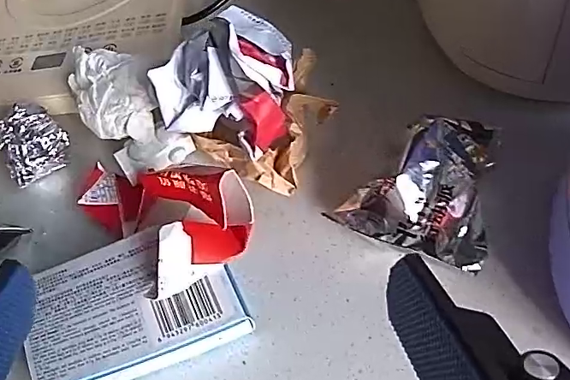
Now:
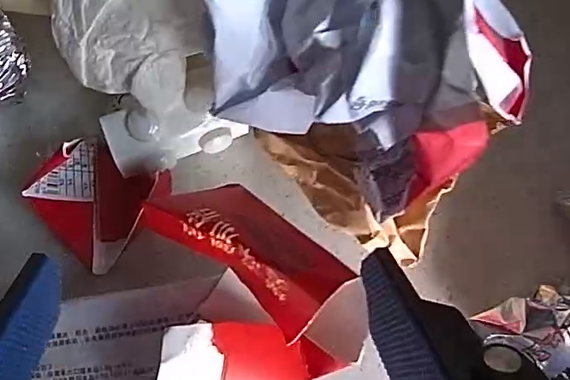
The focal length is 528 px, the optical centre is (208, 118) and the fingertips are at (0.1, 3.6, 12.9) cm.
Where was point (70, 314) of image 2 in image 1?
[114, 248]
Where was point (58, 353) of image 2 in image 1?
[110, 268]
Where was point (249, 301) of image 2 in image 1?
[201, 215]
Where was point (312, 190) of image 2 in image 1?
[229, 162]
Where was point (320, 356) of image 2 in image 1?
[240, 230]
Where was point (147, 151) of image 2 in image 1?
[142, 164]
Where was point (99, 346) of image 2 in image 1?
[132, 258]
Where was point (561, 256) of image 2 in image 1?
[384, 160]
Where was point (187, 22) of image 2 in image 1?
[147, 92]
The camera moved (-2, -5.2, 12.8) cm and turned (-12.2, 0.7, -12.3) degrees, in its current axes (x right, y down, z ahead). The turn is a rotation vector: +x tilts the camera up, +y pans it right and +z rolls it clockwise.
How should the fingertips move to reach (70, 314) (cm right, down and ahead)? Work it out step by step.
Match in image 1: (114, 248)
Lens distortion: large, but it mostly cancels out here
With the camera's turn undone = (114, 248) rotated by (12.2, -0.7, 12.3) degrees = (97, 111)
Shift in y = 111 - 314 = -203 px
Pixels from centre = 111 - 118 = -7 px
Depth = (focal length * move down - pixels from centre * move ahead) / shift = (528 * (-5.2) - (-7) * 12.8) / (-203) = (-2745.6 - (-89.6)) / (-203) = -2656 / (-203) = 13.1 cm
Right of the camera ~ -3.7 cm
Down from the camera ~ 5.2 cm
From the fingertips = (right, down, depth) - fingertips = (-3.7, 5.2, 13.1) - (0.1, 3.6, 12.9) = (-3.8, 1.6, 0.2) cm
Between the fingers? maybe
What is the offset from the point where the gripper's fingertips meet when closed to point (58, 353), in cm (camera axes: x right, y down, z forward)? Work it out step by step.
Match in image 1: (110, 268)
Lens distortion: large, but it mostly cancels out here
With the camera's turn undone = (110, 268) rotated by (12.2, -0.7, 12.3) degrees = (90, 129)
Shift in y = 129 - 353 = -224 px
Pixels from centre = 129 - 118 = 11 px
Depth = (focal length * move down - pixels from centre * move ahead) / shift = (528 * (-5.2) - 11 * 12.8) / (-224) = (-2745.6 - 140.8) / (-224) = -2886.4 / (-224) = 12.9 cm
Right of the camera ~ -4.1 cm
Down from the camera ~ 6.4 cm
From the fingertips = (right, down, depth) - fingertips = (-4.1, 6.4, 12.9) - (0.1, 3.6, 12.9) = (-4.2, 2.8, 0.0) cm
Between the fingers? no
